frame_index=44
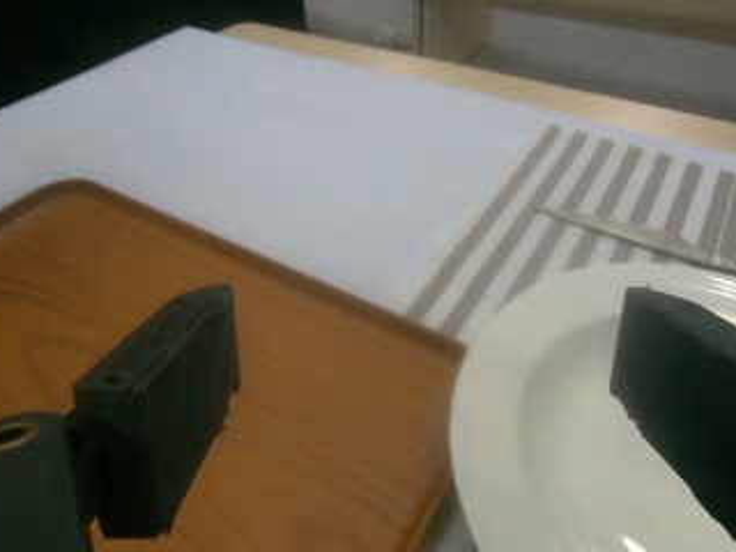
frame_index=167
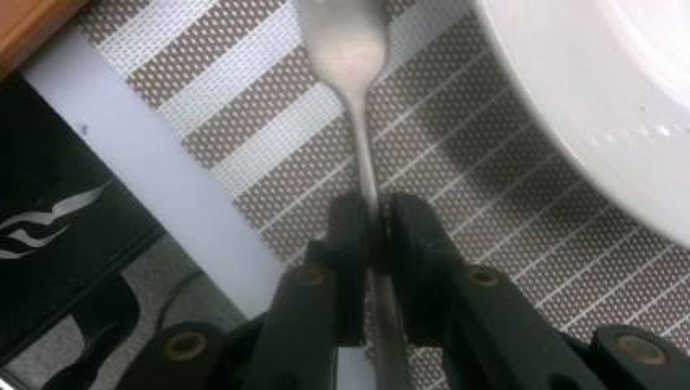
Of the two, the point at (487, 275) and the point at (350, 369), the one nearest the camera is the point at (487, 275).
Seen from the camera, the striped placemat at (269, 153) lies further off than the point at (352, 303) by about 3.5 cm.
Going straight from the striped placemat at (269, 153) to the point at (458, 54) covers 6.3 cm.
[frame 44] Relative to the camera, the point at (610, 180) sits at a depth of 38.4 cm.
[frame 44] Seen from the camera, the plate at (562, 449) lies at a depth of 22.3 cm.
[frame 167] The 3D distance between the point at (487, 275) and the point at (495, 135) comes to 5.7 cm.
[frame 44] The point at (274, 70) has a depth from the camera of 55.3 cm.
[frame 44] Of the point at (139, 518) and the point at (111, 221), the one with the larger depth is the point at (111, 221).
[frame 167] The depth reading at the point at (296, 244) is 11.0 cm.
